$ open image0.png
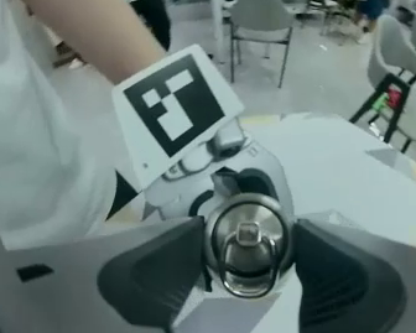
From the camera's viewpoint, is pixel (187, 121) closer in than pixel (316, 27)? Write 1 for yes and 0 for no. 1
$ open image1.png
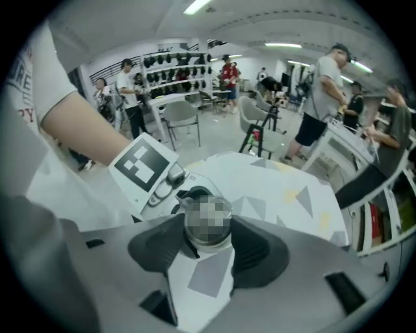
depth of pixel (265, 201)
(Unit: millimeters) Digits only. 234
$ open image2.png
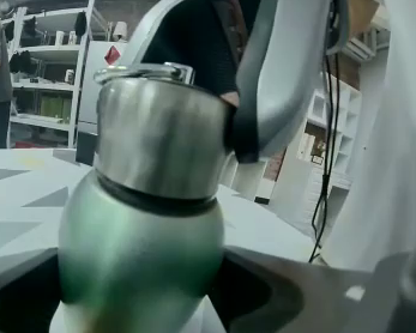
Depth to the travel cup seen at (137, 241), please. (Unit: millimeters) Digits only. 77
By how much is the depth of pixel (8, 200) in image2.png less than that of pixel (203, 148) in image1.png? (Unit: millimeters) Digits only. 1483
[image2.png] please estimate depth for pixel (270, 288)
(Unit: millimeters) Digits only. 117
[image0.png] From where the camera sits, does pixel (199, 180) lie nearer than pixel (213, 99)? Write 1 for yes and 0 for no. 0
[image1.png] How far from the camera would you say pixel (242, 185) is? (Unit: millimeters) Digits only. 276
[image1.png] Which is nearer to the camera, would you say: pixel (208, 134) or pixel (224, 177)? pixel (224, 177)
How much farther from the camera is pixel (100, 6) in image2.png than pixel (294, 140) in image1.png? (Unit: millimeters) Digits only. 688
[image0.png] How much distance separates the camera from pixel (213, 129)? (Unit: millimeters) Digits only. 136
